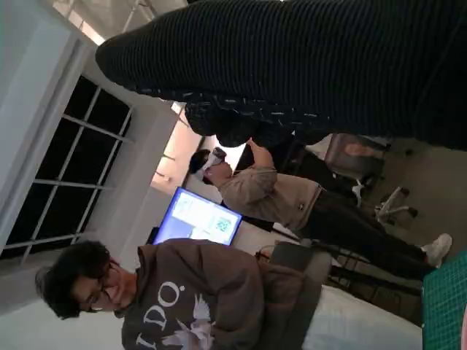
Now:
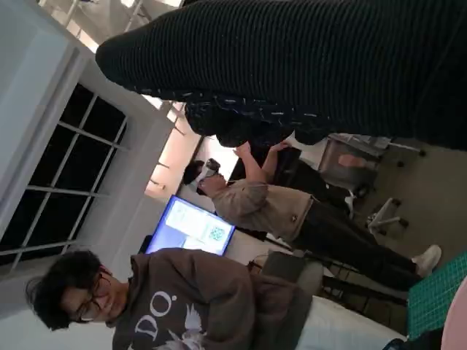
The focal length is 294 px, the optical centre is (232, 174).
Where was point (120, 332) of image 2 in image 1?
[129, 322]
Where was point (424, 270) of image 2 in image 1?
[434, 258]
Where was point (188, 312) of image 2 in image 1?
[196, 302]
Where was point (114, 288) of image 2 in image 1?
[123, 278]
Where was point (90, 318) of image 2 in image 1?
[100, 307]
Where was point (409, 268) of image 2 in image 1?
[419, 257]
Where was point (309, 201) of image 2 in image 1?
[316, 189]
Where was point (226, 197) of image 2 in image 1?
[234, 184]
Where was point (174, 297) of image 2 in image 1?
[182, 288]
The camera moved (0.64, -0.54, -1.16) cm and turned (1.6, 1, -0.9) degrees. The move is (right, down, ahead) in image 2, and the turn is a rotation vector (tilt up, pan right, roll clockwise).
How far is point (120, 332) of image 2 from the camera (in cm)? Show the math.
Same point in image 1: (129, 322)
Lens distortion: small
Corrected for the turn = (129, 322) rotated by (-1.6, -1, 0.9) degrees = (119, 332)
Disparity in x = 119 − 120 = -1 px, too small to triangulate
Estimated depth ≈ 80.8 cm
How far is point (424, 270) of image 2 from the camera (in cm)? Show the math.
Same point in image 1: (434, 258)
Lens distortion: small
Corrected for the turn = (434, 258) rotated by (-1.6, -1, 0.9) degrees = (427, 269)
Disparity in x = 427 − 424 = 3 px, too small to triangulate
Estimated depth ≈ 145.3 cm
